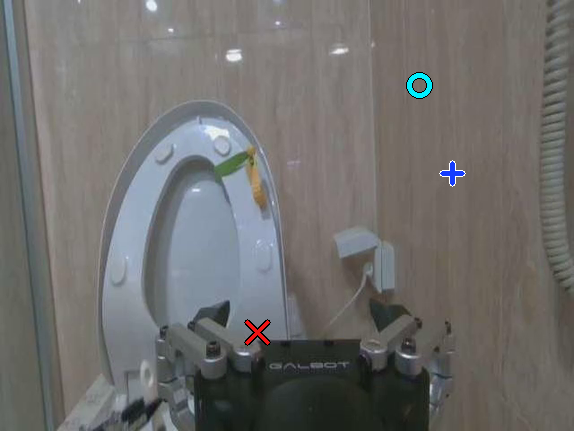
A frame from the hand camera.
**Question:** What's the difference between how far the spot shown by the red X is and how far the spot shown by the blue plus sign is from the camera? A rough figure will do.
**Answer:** 8cm

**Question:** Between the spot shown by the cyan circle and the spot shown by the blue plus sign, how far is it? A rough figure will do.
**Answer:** 18cm

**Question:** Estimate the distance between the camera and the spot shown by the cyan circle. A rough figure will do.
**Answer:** 60cm

